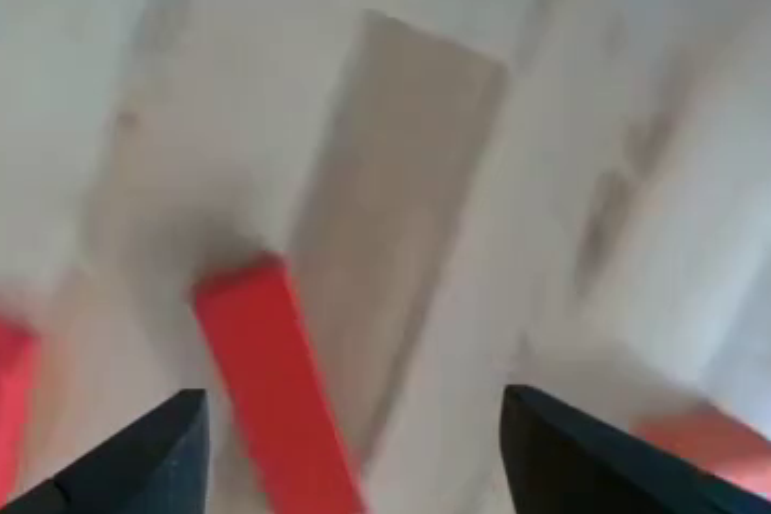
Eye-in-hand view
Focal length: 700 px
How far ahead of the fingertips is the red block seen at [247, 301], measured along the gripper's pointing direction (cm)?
6.9 cm
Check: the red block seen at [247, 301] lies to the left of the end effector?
yes
